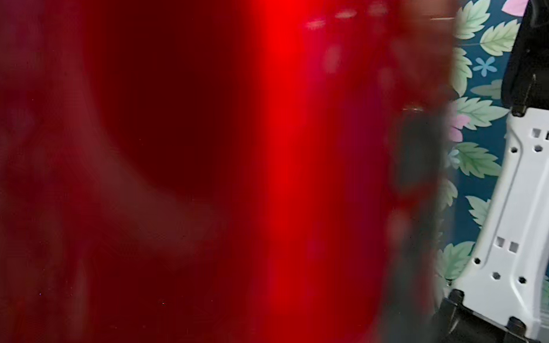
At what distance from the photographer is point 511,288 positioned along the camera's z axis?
1.395 ft

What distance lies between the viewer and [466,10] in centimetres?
67.0

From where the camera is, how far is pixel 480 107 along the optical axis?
0.719 meters

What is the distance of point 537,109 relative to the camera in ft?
1.401

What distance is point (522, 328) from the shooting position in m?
0.418

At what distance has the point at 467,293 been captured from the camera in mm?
443
